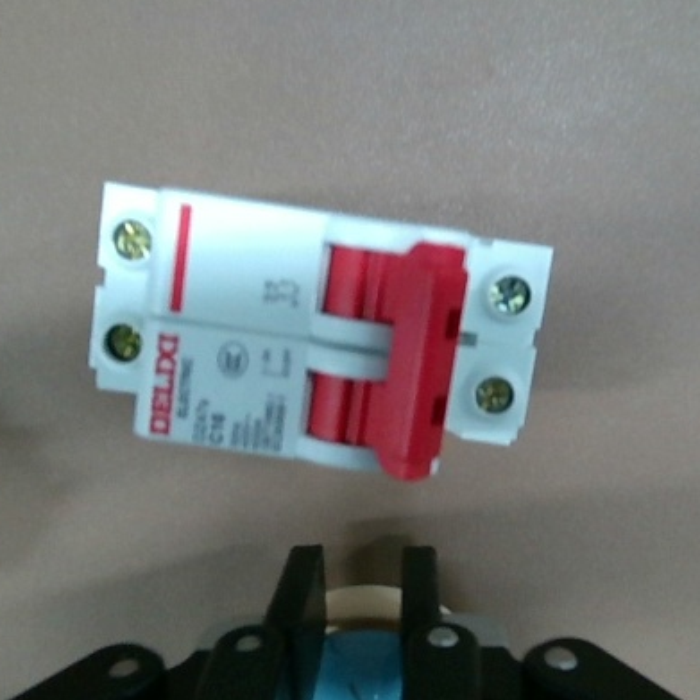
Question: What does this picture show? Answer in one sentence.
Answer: A white circuit breaker with a red switch handle sits on a plain brownish surface, with the black fingers of a gripper at the bottom edge.

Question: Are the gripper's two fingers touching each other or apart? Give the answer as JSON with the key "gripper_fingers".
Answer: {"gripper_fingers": "apart"}

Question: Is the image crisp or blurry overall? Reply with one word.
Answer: Blurry

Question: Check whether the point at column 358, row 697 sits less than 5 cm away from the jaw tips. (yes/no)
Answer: yes

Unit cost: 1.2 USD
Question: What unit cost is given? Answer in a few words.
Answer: 1.2 USD

